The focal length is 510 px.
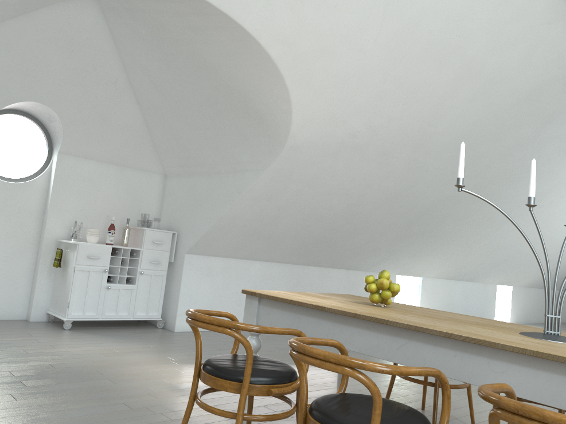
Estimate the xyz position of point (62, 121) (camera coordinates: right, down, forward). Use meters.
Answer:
(-2.35, -0.97, 5.40)

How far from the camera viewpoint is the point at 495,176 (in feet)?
22.9

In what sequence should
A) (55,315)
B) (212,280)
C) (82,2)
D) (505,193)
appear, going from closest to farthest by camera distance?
(82,2), (55,315), (212,280), (505,193)

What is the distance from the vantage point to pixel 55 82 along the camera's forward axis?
5.03 m

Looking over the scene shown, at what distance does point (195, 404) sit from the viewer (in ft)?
11.0

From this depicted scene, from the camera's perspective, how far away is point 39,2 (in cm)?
412

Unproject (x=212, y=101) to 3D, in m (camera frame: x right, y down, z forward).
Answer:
(-0.69, -1.08, 4.95)

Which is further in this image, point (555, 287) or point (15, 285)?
point (15, 285)

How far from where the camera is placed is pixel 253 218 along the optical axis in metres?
5.86

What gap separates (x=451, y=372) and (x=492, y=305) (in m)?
10.5

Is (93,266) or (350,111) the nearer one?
(350,111)

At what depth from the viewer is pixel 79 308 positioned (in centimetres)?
540

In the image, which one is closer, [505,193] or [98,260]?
[98,260]

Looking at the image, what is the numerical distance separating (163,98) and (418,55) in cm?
258

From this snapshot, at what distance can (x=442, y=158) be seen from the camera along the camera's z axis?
6115mm

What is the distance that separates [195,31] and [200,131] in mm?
1570

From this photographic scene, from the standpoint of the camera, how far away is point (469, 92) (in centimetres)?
517

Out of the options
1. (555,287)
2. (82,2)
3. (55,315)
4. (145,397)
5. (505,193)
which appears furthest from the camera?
(505,193)

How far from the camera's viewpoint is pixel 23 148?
114ft

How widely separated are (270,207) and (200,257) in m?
1.12

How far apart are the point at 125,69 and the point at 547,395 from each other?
4731 mm

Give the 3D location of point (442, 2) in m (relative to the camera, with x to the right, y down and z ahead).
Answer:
(1.28, -1.69, 4.03)

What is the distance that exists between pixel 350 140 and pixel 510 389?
3746mm
